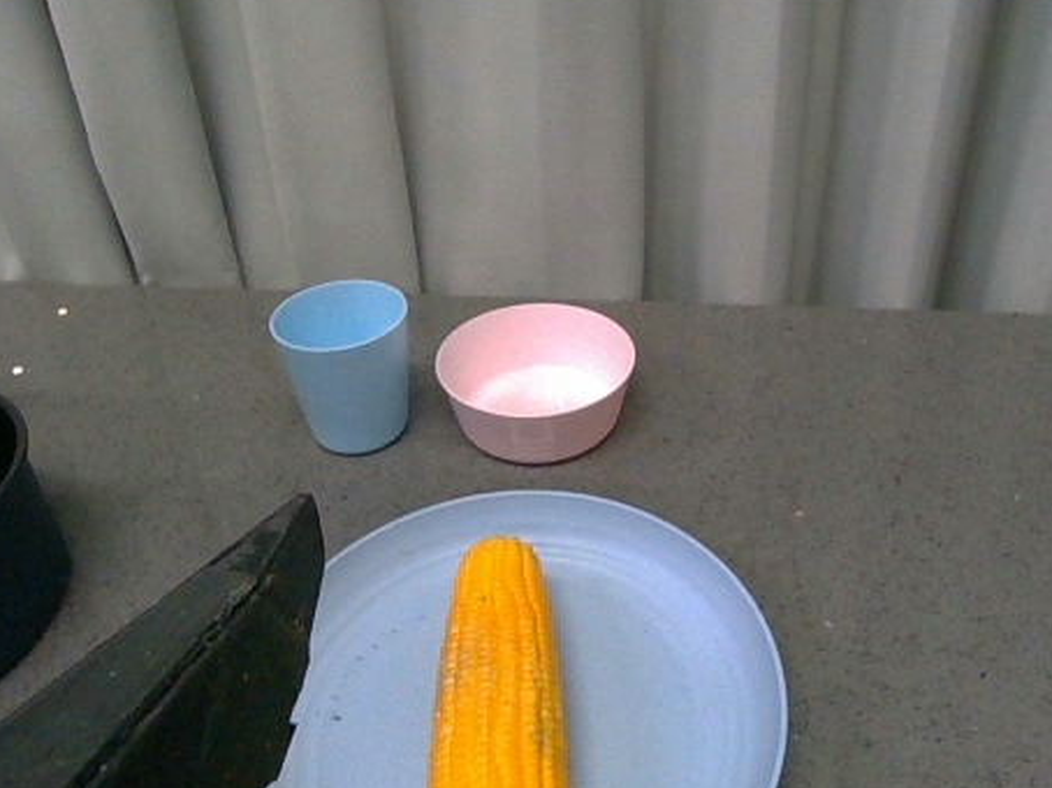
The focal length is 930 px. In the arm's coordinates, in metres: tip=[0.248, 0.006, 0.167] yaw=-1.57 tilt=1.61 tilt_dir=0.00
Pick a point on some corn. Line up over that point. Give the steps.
Corn: pixel (497, 784)
Where the gripper would land: below the image
Offset right in the image ≈ -0.052 m
Offset up in the image ≈ 0.125 m
Image right, in the arm's axes = (cos(yaw), sin(yaw)) = (cos(-1.57), sin(-1.57)) = (0.001, -1.000)
Image up, in the arm's axes = (-sin(yaw), cos(yaw)) = (1.000, 0.001)
Move = offset right × image right + offset up × image up = -0.052 × (0.001, -1.000) + 0.125 × (1.000, 0.001) = (0.125, 0.052) m
Target = tip + move = (0.248, 0.006) + (0.125, 0.052) = (0.373, 0.058) m
Distance to move = √(0.125² + 0.052²) = 0.135 m
Lined up before moving (within 0.02 m)? 0.135 ≥ 0.02, so no
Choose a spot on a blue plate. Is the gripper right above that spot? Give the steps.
Blue plate: pixel (670, 668)
Where the gripper would land: below the image
Offset right in the image ≈ 0.012 m
Offset up in the image ≈ 0.209 m
Image right, in the arm's axes = (cos(yaw), sin(yaw)) = (cos(-1.57), sin(-1.57)) = (0.001, -1.000)
Image up, in the arm's axes = (-sin(yaw), cos(yaw)) = (1.000, 0.001)
Move = offset right × image right + offset up × image up = 0.012 × (0.001, -1.000) + 0.209 × (1.000, 0.001) = (0.209, -0.012) m
Target = tip + move = (0.248, 0.006) + (0.209, -0.012) = (0.457, -0.006) m
Distance to move = √(0.209² + (-0.012)²) = 0.209 m
Lined up (within 0.02 m)? 0.209 ≥ 0.02, so no
